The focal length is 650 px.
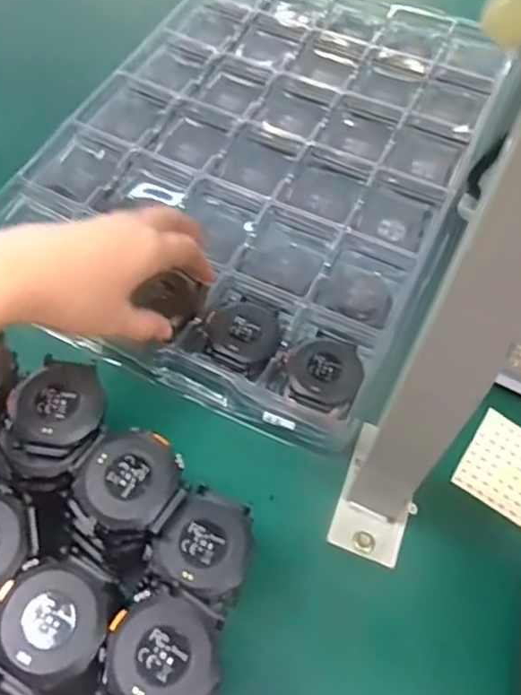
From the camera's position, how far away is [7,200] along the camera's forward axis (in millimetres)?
475

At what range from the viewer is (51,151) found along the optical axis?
50.3 centimetres

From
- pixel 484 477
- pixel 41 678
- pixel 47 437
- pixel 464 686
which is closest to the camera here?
pixel 41 678

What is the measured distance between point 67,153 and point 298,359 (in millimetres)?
256

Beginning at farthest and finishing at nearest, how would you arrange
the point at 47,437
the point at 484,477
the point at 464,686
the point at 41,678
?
the point at 484,477 > the point at 464,686 > the point at 47,437 > the point at 41,678

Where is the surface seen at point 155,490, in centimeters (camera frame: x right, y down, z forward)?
(-5.0, 6.8, 31.6)

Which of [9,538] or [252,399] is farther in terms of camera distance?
[252,399]

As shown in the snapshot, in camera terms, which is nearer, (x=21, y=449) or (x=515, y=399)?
(x=21, y=449)

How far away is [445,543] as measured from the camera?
1.283ft

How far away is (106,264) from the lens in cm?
32.5

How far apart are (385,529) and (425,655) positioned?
67 millimetres

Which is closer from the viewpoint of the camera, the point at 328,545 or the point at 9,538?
the point at 9,538

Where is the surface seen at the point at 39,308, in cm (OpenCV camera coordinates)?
(-10.4, -1.9, 30.4)

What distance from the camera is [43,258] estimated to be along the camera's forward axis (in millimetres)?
300

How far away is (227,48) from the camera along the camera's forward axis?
0.583 m

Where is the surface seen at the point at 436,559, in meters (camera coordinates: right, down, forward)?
(0.100, 0.120, 0.387)

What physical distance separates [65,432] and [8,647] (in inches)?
3.80

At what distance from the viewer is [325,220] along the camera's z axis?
0.487m

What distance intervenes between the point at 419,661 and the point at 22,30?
0.932 m

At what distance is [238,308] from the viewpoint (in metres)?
0.440

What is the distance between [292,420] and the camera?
1.307ft

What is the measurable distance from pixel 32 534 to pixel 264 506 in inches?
5.55

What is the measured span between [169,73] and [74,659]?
0.487m
